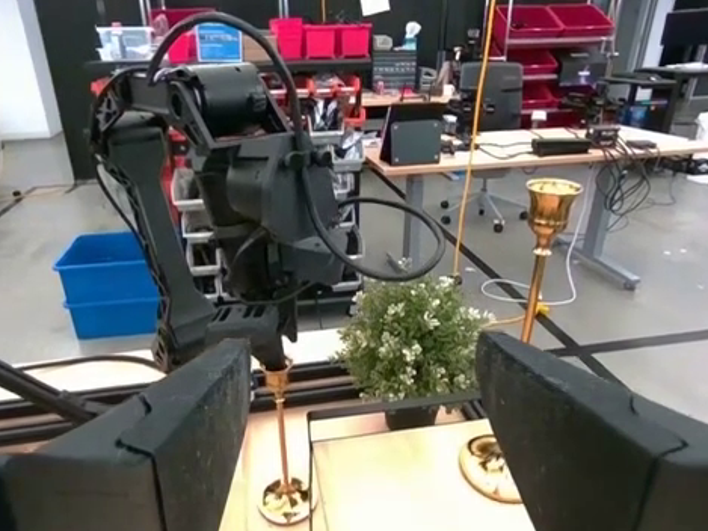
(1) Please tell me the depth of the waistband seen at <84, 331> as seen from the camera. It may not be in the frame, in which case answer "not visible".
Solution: not visible
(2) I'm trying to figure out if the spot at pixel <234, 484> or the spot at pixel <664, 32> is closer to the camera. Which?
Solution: The spot at pixel <234, 484>
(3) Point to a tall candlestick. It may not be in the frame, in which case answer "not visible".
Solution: <553, 208>
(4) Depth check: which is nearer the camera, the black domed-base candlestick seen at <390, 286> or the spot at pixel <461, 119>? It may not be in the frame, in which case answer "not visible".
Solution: not visible
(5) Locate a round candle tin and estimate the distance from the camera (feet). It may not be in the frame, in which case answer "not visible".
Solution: not visible
